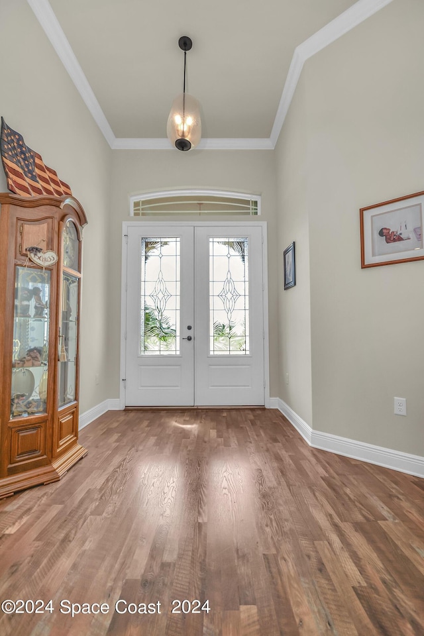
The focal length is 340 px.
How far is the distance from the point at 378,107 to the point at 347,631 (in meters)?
3.12

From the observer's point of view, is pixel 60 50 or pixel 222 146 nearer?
pixel 60 50

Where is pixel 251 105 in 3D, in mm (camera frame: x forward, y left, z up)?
(3715, -436, 2358)

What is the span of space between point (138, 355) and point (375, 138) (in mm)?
3333

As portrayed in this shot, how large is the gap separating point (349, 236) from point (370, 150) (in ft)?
2.15

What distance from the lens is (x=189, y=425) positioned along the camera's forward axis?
3525 millimetres

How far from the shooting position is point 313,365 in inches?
114

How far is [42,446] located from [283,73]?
3880 mm

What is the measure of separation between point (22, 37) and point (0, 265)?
1.74 meters

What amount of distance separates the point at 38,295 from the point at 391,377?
2600mm

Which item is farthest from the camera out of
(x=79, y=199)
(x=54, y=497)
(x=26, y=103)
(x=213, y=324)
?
(x=213, y=324)

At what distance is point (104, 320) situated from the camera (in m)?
4.17

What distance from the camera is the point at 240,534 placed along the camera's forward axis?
64.2 inches

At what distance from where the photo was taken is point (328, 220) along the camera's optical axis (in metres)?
2.85

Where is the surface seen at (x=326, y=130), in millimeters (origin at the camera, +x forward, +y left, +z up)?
(2877, -985, 1604)

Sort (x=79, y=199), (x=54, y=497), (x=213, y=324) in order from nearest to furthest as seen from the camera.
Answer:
(x=54, y=497), (x=79, y=199), (x=213, y=324)

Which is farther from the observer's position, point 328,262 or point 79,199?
point 79,199

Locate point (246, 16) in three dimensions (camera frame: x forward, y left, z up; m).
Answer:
(2.70, -0.28, 2.43)

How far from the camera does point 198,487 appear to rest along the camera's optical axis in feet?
6.98

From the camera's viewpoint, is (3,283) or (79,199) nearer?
(3,283)

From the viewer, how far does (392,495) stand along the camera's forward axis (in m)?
2.01

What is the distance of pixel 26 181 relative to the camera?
7.94 feet

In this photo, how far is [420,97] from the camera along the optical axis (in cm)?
235
